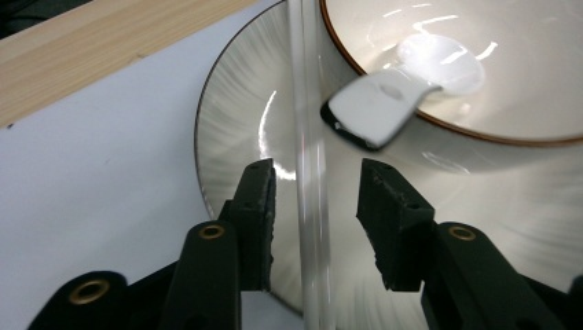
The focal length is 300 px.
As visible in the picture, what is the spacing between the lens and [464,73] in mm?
145

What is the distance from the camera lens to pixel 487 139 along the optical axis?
0.273ft

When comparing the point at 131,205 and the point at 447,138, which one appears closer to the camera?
the point at 447,138

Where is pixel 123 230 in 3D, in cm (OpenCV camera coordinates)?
(-8.4, 3.2, 14.8)

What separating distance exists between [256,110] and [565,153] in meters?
0.149

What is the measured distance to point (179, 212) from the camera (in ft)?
0.494

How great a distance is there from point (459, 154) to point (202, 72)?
0.482ft

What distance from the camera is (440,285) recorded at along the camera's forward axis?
0.066 m

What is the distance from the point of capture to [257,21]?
6.06 inches

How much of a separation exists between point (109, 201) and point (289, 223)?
0.313 feet

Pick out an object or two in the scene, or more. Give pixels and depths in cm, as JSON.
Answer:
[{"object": "white ceramic spoon", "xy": [385, 103], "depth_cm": 7.0}]

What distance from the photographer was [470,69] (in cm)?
14.5

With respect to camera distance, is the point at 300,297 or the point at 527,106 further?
the point at 527,106

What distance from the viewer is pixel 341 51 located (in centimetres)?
9.5

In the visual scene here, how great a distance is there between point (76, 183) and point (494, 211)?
0.692ft

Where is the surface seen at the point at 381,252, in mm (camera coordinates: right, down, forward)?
(25, 24, 82)

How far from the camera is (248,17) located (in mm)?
195

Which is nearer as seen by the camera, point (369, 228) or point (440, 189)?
point (369, 228)
